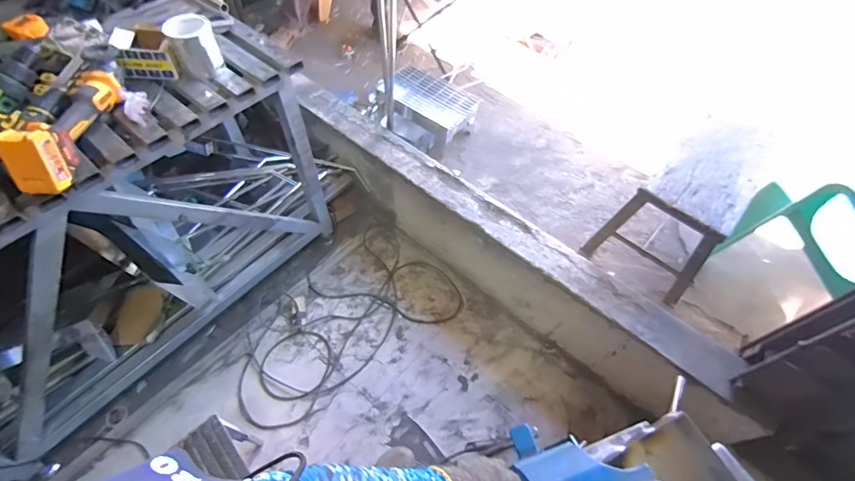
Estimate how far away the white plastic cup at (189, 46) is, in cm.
101.3
